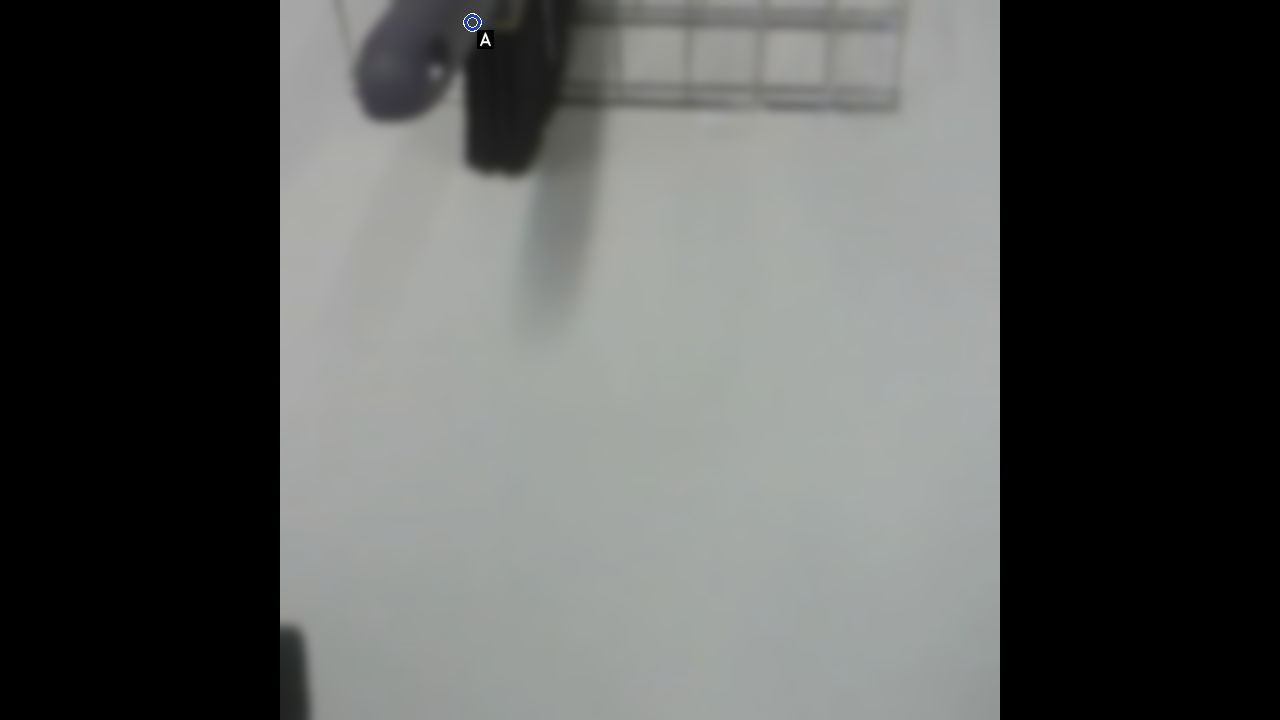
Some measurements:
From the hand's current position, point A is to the left.
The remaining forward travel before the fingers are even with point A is 36.0 cm.
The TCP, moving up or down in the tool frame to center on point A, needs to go 6.9 cm up.
